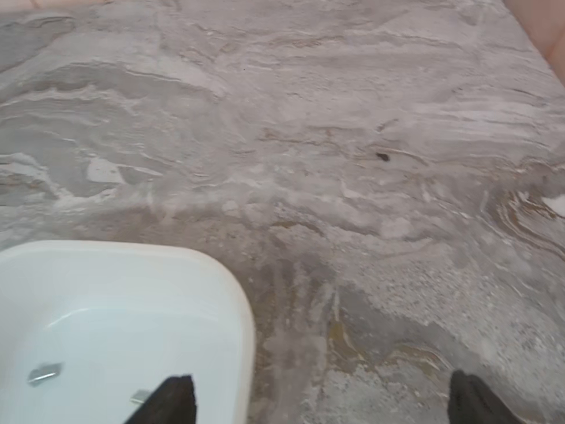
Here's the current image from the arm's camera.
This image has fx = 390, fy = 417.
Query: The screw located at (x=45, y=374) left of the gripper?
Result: yes
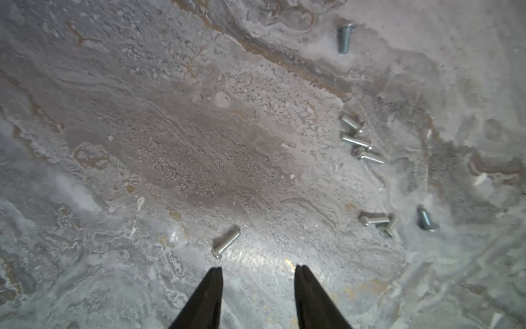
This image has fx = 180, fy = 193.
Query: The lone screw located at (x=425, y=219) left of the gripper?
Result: no
